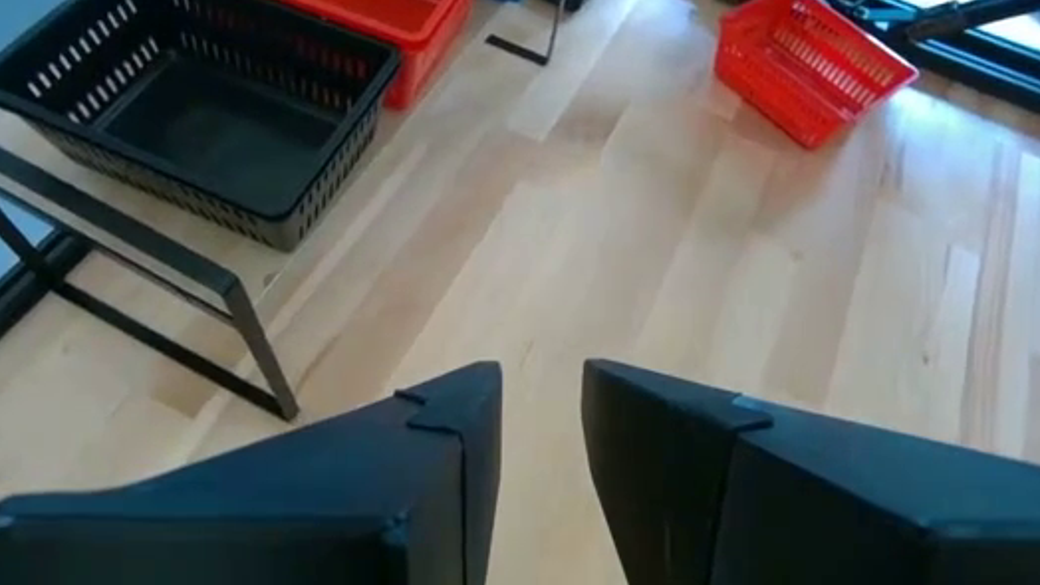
estimated width of the red basket at column 786, row 32: 16.6 centimeters
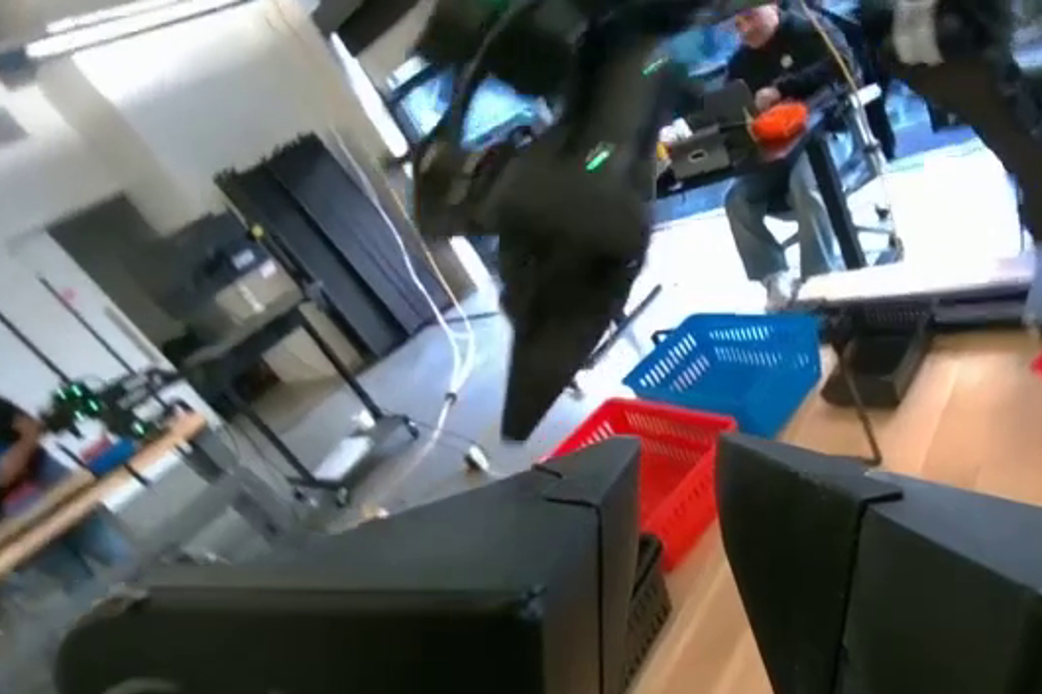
estimated width of the black basket at column 877, row 333: 8.9 centimeters
